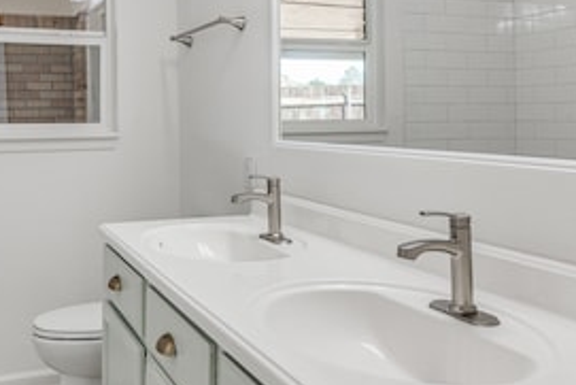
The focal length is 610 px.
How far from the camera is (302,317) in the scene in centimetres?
119

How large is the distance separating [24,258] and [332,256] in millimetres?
1646

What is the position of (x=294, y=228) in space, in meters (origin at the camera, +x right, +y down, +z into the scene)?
(0.01, 0.10, 1.83)

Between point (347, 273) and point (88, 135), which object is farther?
point (88, 135)

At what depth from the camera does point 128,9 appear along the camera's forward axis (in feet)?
8.74

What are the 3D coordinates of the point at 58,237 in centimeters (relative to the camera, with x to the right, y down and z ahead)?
(-102, 19, 263)

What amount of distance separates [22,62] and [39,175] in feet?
1.70

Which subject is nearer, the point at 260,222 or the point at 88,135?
the point at 260,222

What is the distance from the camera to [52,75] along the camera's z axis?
8.69ft

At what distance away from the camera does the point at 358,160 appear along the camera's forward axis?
5.26ft

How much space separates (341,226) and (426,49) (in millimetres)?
488

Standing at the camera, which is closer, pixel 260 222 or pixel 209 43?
pixel 260 222

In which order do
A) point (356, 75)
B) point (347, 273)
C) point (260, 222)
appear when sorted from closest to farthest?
point (347, 273)
point (356, 75)
point (260, 222)

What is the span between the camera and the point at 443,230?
53.4 inches

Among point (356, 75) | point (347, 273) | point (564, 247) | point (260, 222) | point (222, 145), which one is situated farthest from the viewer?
point (222, 145)

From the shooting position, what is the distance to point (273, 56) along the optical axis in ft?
6.37

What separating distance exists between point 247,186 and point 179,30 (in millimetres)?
985

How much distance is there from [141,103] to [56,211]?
0.62m

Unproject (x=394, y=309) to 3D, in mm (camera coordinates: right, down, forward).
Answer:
(185, 207, 1190)

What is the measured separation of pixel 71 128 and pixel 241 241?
125cm

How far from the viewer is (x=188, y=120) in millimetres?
2696

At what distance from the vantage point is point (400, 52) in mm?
1506

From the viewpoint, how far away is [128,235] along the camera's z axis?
1.68 metres
